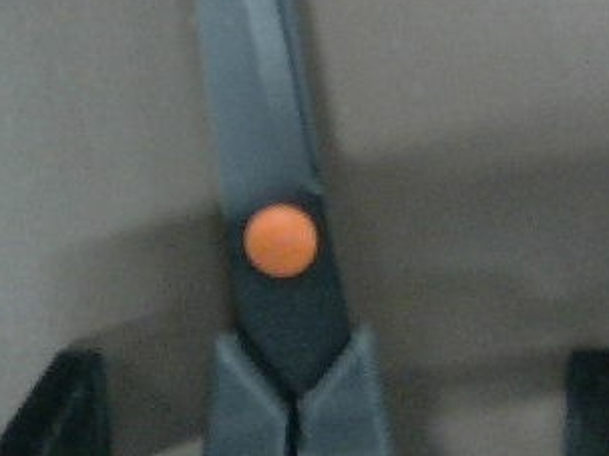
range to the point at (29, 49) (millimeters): 129
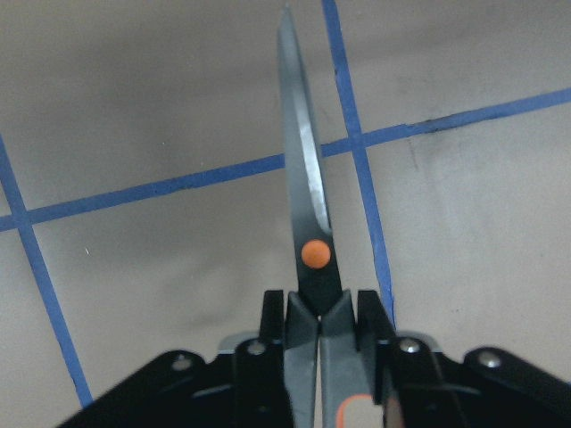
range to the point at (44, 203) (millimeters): 283
